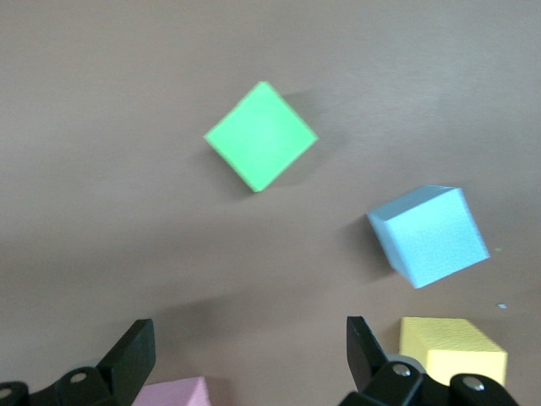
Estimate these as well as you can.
I'd like the distance from the camera to pixel 420,301. Answer: 31.4 cm
I'm trying to tell which is farther from the camera, pixel 376,350 or pixel 320,311. Answer: pixel 320,311
How much distance separates the camera from pixel 85,159? Answer: 31.3 cm
